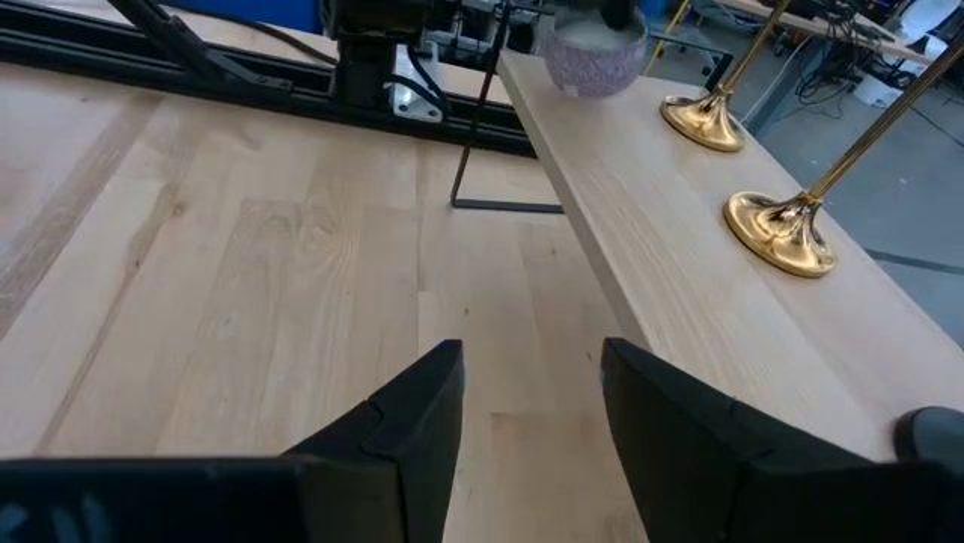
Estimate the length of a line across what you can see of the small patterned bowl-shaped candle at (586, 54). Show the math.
True span ~ 6.0 cm
Edges: (546, 54), (643, 54)
Span in pixels = 643 - 546 = 97 px
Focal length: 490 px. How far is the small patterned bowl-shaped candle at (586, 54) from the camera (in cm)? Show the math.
Distance from the camera = focal length * true span / span in pixels = 490 * 6.0 / 97 = 30.3 cm
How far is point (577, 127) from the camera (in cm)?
30.5
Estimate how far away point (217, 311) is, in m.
0.316
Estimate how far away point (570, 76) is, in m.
0.305
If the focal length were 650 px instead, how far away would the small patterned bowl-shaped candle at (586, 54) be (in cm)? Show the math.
Distance from the camera = focal length * true span / span in pixels = 650 * 6.0 / 97 = 40.2 cm
